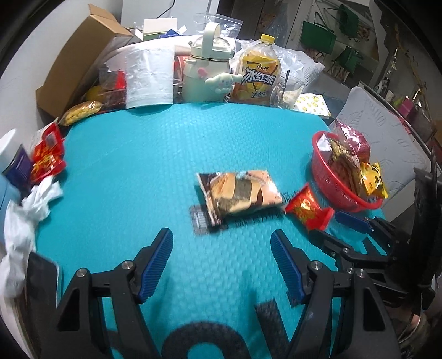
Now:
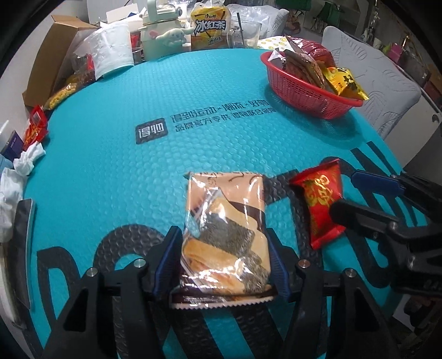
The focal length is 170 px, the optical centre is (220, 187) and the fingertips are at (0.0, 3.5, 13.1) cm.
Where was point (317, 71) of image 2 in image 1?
[359, 176]
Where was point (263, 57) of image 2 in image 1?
[313, 139]
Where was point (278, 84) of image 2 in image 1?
[320, 174]
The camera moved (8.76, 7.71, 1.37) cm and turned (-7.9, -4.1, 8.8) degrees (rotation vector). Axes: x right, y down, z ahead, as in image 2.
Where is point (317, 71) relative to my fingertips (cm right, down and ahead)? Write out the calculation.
Match in image 1: (359, 176)
Lens distortion: too large to triangulate
Depth by eye ≈ 15.4 cm
Right of the camera ≈ 12.5 cm
Down from the camera ≈ -15.0 cm
From the fingertips = (right, down, depth) − fingertips = (12.5, -15.0, 15.4) − (0.0, 3.5, 13.1) = (12.5, -18.5, 2.3) cm
Between the fingers? no
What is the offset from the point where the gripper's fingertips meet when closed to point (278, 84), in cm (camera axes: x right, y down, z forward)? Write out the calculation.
Match in image 1: (320, 174)
Lens distortion: too large to triangulate
Depth by eye ≈ 19.6 cm
Right of the camera ≈ 8.2 cm
Down from the camera ≈ -14.3 cm
From the fingertips = (right, down, depth) − fingertips = (8.2, -14.3, 19.6) − (0.0, 3.5, 13.1) = (8.2, -17.8, 6.5) cm
Between the fingers? no
